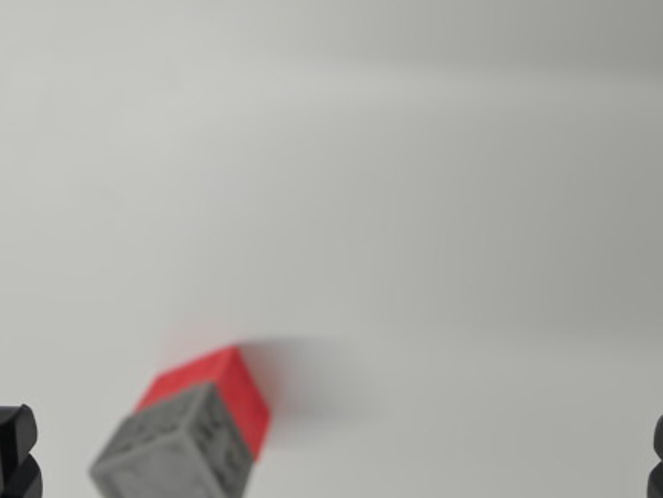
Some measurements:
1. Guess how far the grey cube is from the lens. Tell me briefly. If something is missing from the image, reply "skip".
Roughly 37.7 centimeters.
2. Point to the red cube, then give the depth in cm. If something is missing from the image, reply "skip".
x=242, y=388, 45.6 centimeters
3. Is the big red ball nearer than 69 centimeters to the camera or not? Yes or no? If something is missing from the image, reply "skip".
skip
